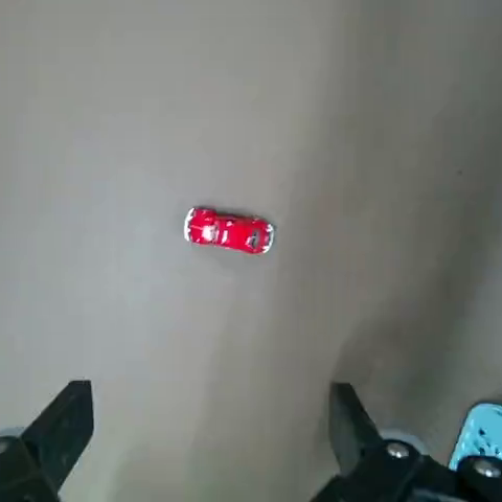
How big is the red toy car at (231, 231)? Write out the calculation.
Actual span ≈ 12.1 cm
Edges: (184, 222), (273, 239)
Apparent span = √((273 - 184)² + (239 - 222)²) = 91 px
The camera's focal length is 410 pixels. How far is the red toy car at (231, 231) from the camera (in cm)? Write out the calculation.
Depth = focal length × actual span / apparent span = 410 × 12.1 / 91 = 54.5 cm
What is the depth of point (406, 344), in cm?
58.5
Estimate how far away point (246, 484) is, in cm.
63.7
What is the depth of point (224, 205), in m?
0.549
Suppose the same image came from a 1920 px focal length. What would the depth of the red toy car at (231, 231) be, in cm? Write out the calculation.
Depth = focal length × actual span / apparent span = 1920 × 12.1 / 91 = 255.3 cm
